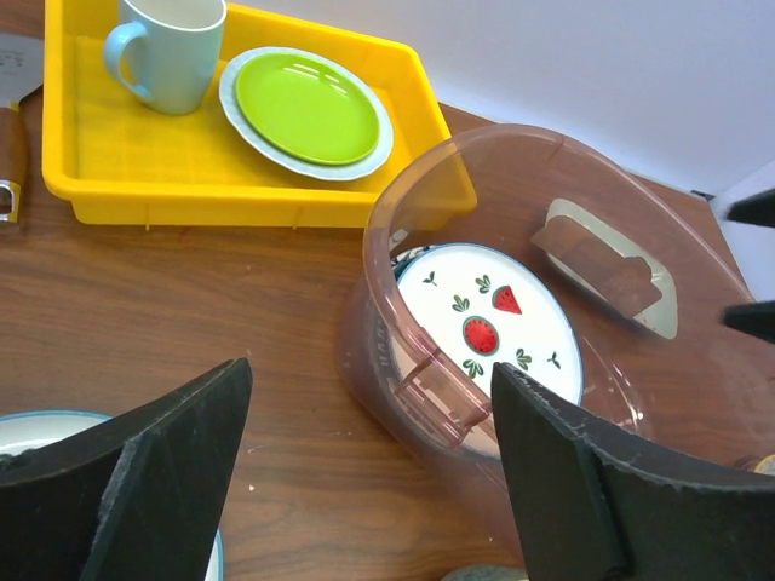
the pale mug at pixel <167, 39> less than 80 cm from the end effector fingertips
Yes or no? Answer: Yes
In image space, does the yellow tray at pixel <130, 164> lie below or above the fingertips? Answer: The yellow tray at pixel <130, 164> appears above the fingertips in the photo.
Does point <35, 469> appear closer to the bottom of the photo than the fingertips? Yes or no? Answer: Yes.
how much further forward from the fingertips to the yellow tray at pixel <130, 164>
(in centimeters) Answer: The along-axis distance from the fingertips to the yellow tray at pixel <130, 164> works out to 27.7 cm.
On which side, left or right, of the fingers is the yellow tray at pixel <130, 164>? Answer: The yellow tray at pixel <130, 164> is positioned to the gripper's left.
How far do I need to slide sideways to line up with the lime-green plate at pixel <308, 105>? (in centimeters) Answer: The left-right offset of the lime-green plate at pixel <308, 105> with respect to the end effector is 7.9 cm left.
